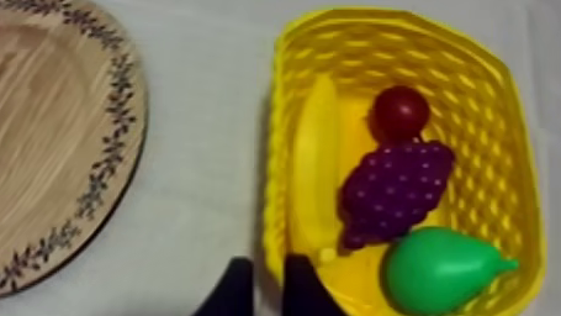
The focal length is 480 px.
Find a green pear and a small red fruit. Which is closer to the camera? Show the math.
Green pear: pixel (435, 272), depth ≈ 28.6 cm
Small red fruit: pixel (401, 111), depth ≈ 36.6 cm
Compare the depths: 28.6 < 36.6
Closer to the camera: green pear
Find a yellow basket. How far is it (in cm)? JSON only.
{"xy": [403, 22], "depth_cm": 33.2}
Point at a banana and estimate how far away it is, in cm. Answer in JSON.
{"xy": [316, 166], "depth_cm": 32.6}
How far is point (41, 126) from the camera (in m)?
0.35
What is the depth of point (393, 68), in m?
0.38
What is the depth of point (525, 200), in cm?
29.9
